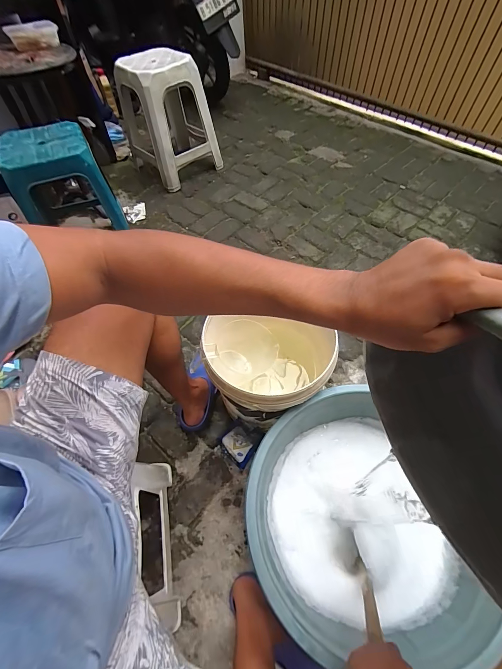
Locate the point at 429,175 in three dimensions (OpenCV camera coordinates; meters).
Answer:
(0.976, -0.868, 1.670)

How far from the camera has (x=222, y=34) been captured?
1.778 m

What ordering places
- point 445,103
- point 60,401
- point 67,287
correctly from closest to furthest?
1. point 67,287
2. point 60,401
3. point 445,103

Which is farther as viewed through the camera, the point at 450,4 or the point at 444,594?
the point at 450,4

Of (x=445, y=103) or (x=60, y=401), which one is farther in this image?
(x=445, y=103)

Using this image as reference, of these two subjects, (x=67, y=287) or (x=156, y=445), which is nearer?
(x=67, y=287)

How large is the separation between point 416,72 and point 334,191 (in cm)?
105.5

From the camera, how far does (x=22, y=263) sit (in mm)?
236

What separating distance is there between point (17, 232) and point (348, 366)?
0.961m

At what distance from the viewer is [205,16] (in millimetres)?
1659

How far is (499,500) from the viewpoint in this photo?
0.383 meters

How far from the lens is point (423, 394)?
0.454 m

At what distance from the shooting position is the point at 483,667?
455 mm

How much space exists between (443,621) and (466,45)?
8.038 ft

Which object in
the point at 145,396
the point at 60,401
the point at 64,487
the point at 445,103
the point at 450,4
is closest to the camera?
the point at 64,487

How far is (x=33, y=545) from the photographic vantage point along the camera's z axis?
245mm

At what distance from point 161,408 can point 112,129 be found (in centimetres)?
165.5

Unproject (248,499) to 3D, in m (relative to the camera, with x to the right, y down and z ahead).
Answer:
(-0.005, 0.326, 0.604)

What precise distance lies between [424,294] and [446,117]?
2335mm

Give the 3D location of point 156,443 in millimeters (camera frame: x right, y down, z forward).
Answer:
(-283, 326, 911)

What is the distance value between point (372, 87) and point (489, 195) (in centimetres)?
110.4

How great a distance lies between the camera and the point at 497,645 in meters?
0.469

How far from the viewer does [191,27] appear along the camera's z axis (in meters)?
1.768
